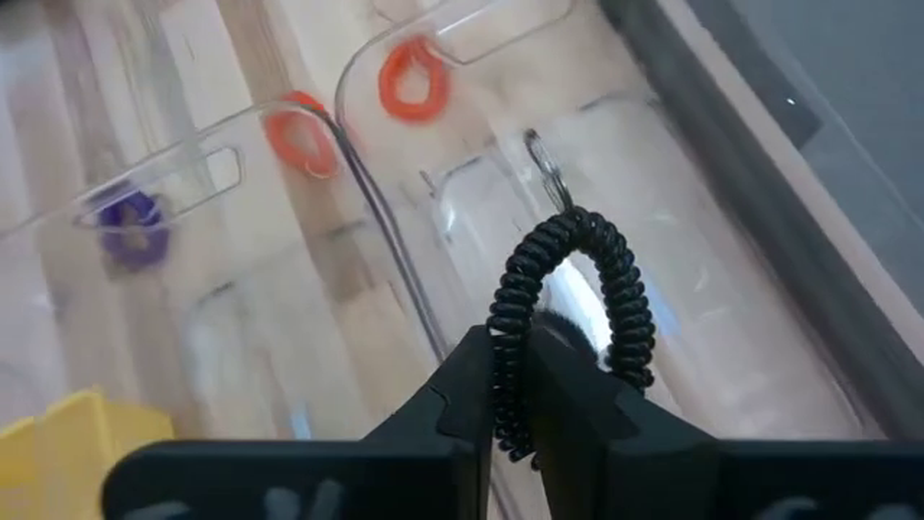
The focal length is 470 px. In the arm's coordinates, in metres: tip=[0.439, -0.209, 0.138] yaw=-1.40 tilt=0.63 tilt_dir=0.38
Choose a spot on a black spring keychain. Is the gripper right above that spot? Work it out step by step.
Black spring keychain: pixel (576, 233)
Spot straight below the gripper: (524, 368)
Error right in the image ≈ 0.015 m
Error up in the image ≈ 0.022 m
Image right, in the arm's axes = (cos(yaw), sin(yaw)) = (cos(-1.40), sin(-1.40)) = (0.170, -0.985)
Image up, in the arm's axes = (-sin(yaw), cos(yaw)) = (0.985, 0.170)
Move = error right × image right + error up × image up = 0.015 × (0.170, -0.985) + 0.022 × (0.985, 0.170) = (0.024, -0.011) m
Target = tip + move = (0.439, -0.209) + (0.024, -0.011) = (0.463, -0.220) m
Length of the move = √(0.024² + (-0.011)²) = 0.026 m
Lined up (within 0.02 m)? 0.026 ≥ 0.02, so no
